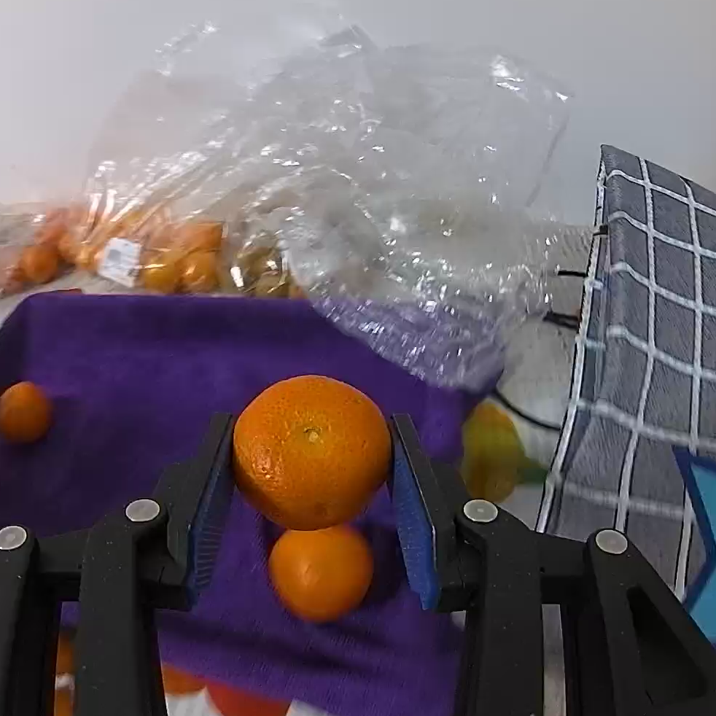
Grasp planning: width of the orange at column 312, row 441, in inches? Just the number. 1.5
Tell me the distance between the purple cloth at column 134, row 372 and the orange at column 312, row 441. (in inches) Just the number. 9.1
